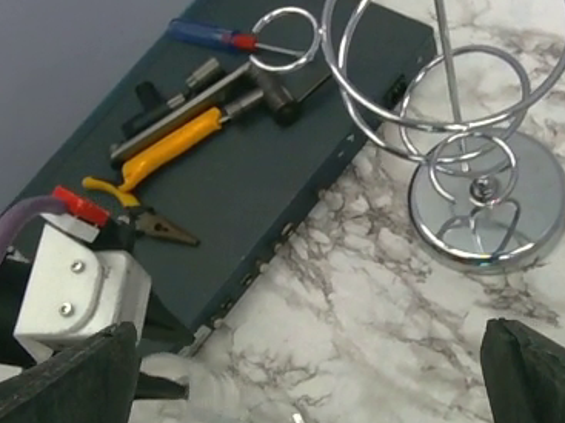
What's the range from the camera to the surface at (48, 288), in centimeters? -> It's roughly 26.5 centimeters from the lens.
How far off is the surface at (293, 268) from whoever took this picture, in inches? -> Somewhere near 23.5 inches.
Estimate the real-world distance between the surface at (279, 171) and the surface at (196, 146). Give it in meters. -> It's about 0.104 meters.
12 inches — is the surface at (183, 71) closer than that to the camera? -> no
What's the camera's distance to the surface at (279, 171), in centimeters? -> 59.9 centimeters, roughly.
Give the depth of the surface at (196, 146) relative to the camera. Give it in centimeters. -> Its depth is about 64.9 centimeters.
